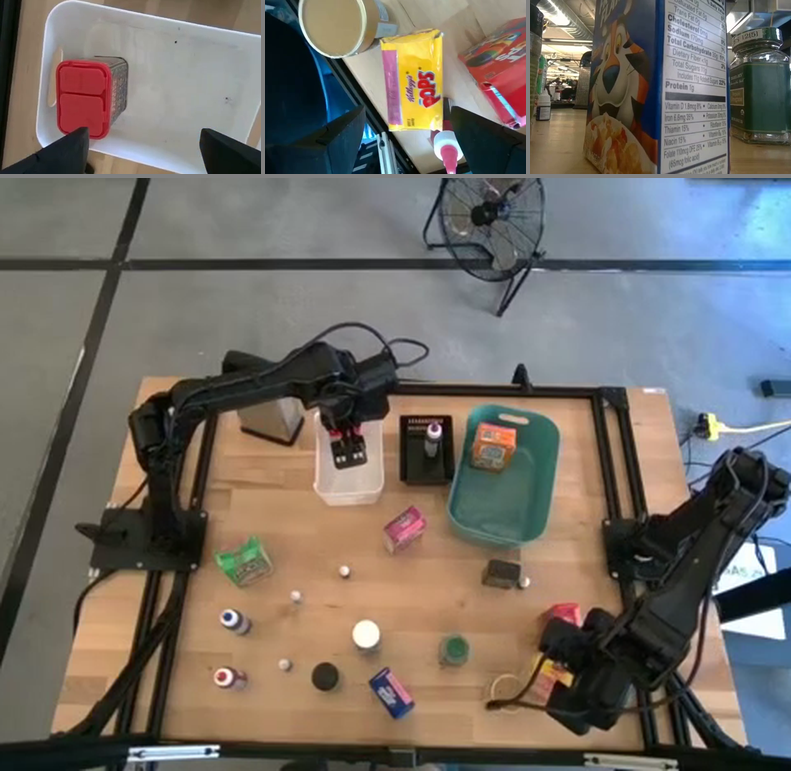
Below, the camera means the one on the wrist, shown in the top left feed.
1. Does the red-lidded jar seen at (86, 97) lie left or right of the jaws?
1. left 2. right
1
2. fingertips to the red-lidded jar seen at (86, 97), forward component along the approach axis only?
1. 34.9cm 2. 3.3cm 3. 7.2cm 4. 15.9cm
3
